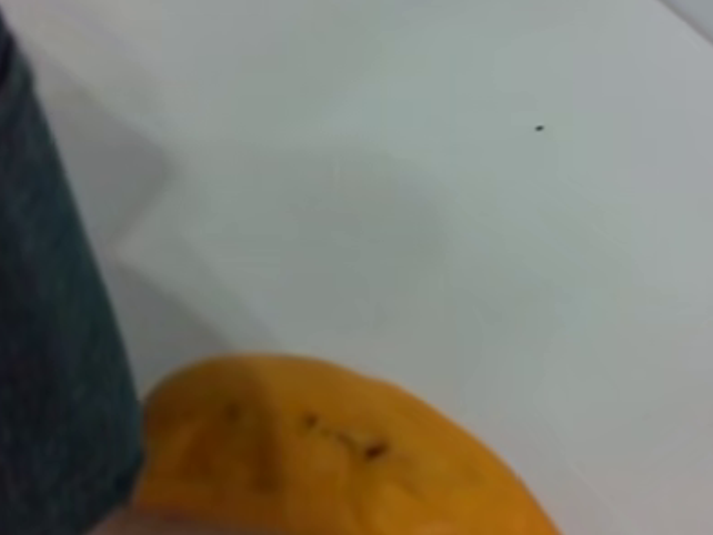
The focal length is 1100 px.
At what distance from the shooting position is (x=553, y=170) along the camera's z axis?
1.063 ft

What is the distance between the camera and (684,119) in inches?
13.64

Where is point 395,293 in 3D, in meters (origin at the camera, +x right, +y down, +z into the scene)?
(0.010, 0.007, 0.286)

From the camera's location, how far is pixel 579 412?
0.27m

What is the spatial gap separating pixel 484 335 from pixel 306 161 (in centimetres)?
7.5

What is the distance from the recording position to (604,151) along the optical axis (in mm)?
331

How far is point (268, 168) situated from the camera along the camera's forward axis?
310 millimetres

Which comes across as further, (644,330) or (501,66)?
(501,66)

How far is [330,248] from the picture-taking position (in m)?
0.29

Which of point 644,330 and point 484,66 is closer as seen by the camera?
point 644,330

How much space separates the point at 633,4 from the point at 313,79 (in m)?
0.12

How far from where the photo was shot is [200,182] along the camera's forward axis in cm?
30.3

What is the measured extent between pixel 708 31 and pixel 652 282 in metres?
0.12

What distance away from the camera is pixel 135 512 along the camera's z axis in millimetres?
236

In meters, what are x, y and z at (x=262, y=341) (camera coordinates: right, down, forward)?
(-0.023, 0.018, 0.271)

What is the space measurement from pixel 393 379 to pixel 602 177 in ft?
0.33

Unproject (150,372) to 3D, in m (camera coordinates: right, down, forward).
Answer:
(-0.048, 0.025, 0.262)

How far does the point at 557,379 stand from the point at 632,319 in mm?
31

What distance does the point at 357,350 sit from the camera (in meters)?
0.27

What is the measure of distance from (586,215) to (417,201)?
49mm
